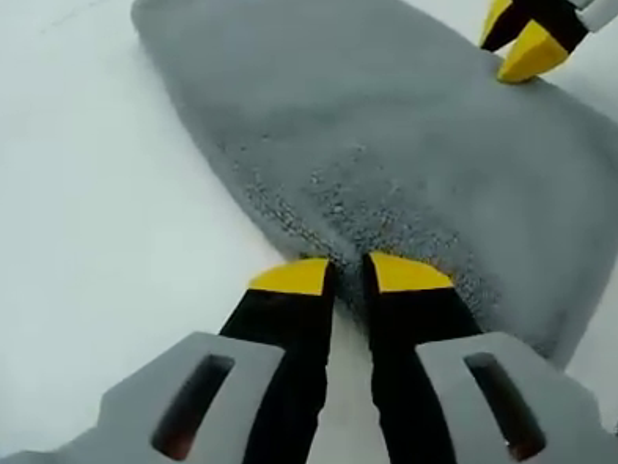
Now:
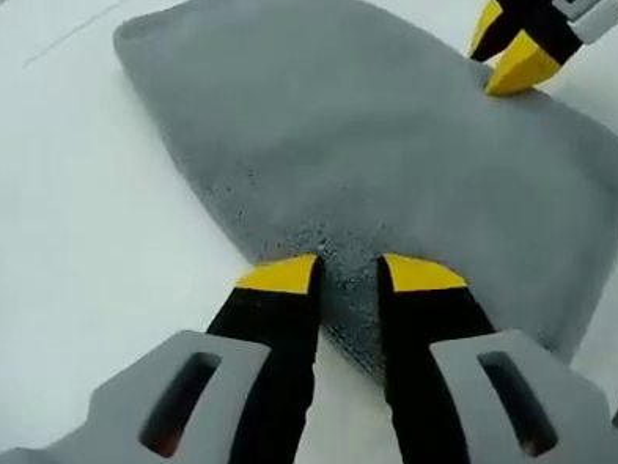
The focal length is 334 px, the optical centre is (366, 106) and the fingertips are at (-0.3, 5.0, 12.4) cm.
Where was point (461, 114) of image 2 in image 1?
[472, 97]
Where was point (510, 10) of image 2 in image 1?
[519, 1]
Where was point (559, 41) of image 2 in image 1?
[566, 30]
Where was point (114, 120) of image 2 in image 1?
[130, 85]
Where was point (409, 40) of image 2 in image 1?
[423, 28]
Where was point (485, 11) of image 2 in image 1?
[494, 3]
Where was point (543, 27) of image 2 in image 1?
[551, 16]
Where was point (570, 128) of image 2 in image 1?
[577, 118]
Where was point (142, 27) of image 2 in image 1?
[161, 0]
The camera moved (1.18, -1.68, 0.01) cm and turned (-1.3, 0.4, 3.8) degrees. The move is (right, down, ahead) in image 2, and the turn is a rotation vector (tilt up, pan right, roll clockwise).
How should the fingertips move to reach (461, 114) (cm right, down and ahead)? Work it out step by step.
Match in image 1: (472, 97)
Lens distortion: small
With the camera's turn undone = (472, 97) rotated by (1.3, -0.4, -3.8) degrees = (468, 83)
Shift in y = 83 − 114 = -31 px
Pixels from centre = 83 − 106 = -23 px
Depth = (focal length × move down − pixels from centre × move ahead) ÷ shift = (334 × (-1.68) − (-23) × 0.01) ÷ (-31) = (-561.12 − (-0.23)) ÷ (-31) = -560.89 ÷ (-31) = 18.1 cm
Right of the camera ≈ 5.3 cm
Down from the camera ≈ 0.4 cm
From the fingertips = (right, down, depth) − fingertips = (5.3, 0.4, 18.1) − (-0.3, 5.0, 12.4) = (5.6, -4.6, 5.7) cm
Would closing now pinch that exact spot? no
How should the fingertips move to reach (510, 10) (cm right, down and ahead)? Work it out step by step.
Match in image 1: (519, 1)
Lens distortion: too large to triangulate
Depth ≈ 19.9 cm
Right of the camera ≈ 9.5 cm
Down from the camera ≈ -6.4 cm
From the fingertips = (right, down, depth) − fingertips = (9.5, -6.4, 19.9) − (-0.3, 5.0, 12.4) = (9.8, -11.4, 7.5) cm
Would closing now pinch that exact spot? no
